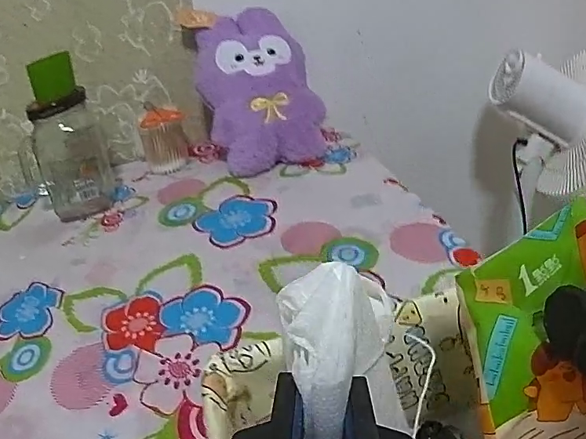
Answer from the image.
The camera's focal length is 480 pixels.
To push the cartoon packet at <542, 418> away from the green lid, which side of the cartoon packet at <542, 418> does my hand go on, right or left, from the camera's view?

Left

In a nearest-first ordering of the cartoon packet at <542, 418> and the purple plush rabbit by distance from the camera, would placing the purple plush rabbit second be correct or wrong?

Correct

A rangefinder aimed at the cartoon packet at <542, 418> accidentally measured the green lid instead. Is the resulting reading for the cartoon packet at <542, 418> too high or too low?

Too high

Starting from the centre of the picture, which direction leads toward the cartoon packet at <542, 418>, right or left?

Right

If this image were projected onto a thin translucent screen, which side of the green lid would the purple plush rabbit seem to be on, left or right, to someone standing beside the projector?

Right

